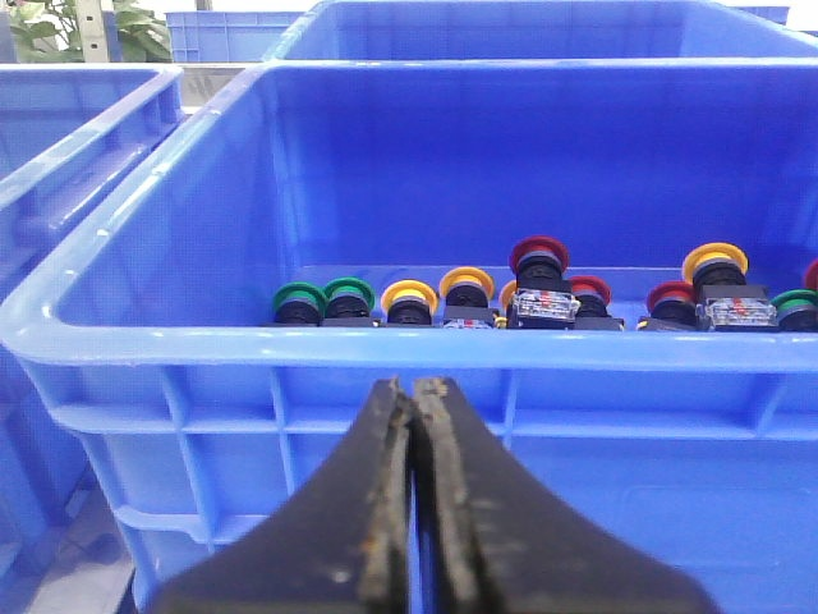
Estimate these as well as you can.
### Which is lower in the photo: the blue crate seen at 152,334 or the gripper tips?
The gripper tips are lower in the photo.

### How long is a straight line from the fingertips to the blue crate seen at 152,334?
I'd put it at 3.5 inches.

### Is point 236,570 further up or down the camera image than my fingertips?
In the camera image, point 236,570 appears further down.

